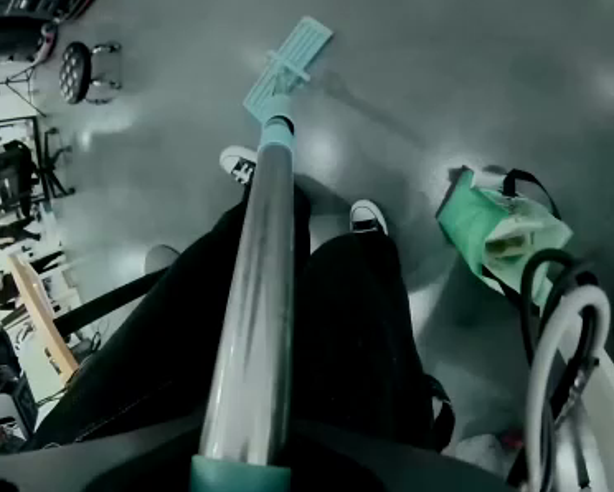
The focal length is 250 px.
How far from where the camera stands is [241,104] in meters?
0.826

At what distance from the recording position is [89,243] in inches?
66.73

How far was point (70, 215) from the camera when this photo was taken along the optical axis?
68.74 inches

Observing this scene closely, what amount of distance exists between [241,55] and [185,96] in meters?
0.303

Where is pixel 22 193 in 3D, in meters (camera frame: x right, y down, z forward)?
(-2.058, -0.507, 1.119)

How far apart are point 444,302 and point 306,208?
523 millimetres

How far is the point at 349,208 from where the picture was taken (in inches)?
31.62

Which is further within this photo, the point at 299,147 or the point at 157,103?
the point at 157,103

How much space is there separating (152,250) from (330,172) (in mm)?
1108

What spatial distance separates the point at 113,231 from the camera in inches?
56.77

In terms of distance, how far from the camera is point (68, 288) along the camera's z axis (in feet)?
8.022

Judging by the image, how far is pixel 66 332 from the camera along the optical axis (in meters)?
0.628

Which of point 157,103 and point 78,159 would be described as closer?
point 157,103

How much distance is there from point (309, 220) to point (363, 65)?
497 mm

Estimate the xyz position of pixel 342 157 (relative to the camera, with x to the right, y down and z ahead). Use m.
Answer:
(0.112, -0.267, 0.767)

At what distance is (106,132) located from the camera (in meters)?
1.157

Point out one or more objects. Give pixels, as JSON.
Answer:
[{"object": "metal shaft", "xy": [258, 307]}, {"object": "teal container", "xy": [500, 233]}]

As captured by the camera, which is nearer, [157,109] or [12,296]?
[157,109]
